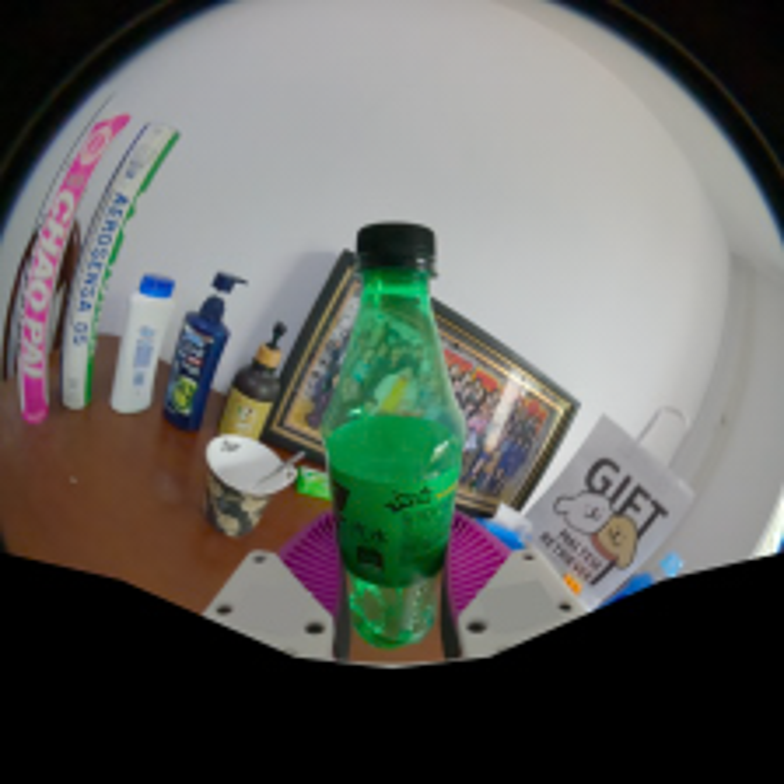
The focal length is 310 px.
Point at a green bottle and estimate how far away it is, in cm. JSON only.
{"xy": [393, 428], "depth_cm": 8.8}
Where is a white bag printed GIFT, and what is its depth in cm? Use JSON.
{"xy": [614, 502], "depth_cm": 45.8}
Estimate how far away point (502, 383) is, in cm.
59.7
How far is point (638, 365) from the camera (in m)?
0.698
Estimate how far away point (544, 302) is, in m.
0.597
